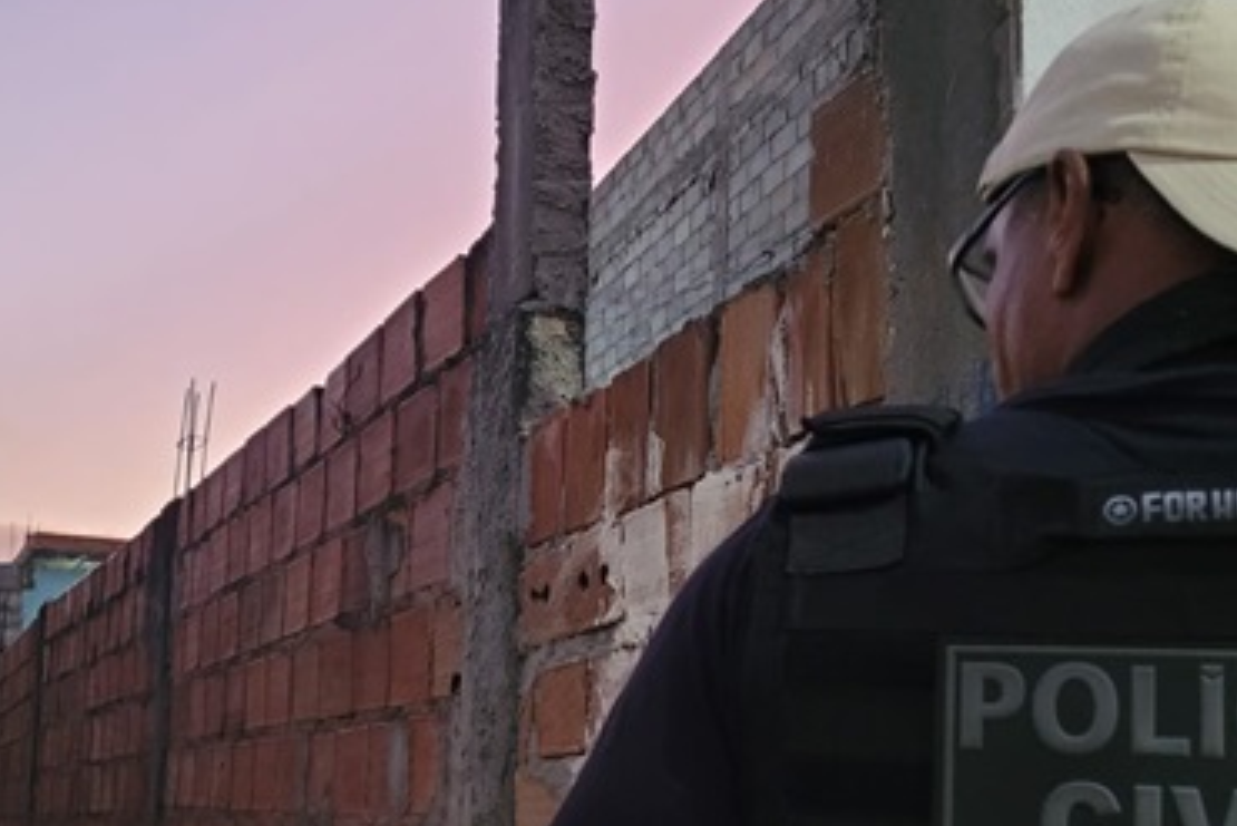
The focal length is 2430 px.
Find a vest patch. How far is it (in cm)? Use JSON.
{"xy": [1211, 777], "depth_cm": 105.0}
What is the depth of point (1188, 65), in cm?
117.7
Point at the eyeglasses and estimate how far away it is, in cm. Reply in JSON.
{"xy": [977, 252], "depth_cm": 128.1}
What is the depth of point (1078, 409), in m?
1.110
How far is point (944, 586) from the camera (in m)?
1.098
